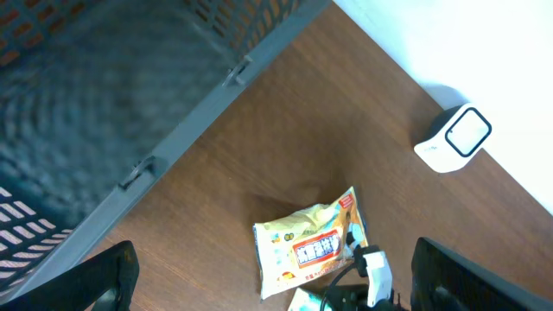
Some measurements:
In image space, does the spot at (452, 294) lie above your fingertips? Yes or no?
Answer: No.
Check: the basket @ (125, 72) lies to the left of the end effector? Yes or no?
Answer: Yes.
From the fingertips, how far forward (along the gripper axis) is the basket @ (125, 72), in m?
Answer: 0.369 m.
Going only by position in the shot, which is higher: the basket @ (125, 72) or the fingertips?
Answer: The basket @ (125, 72).
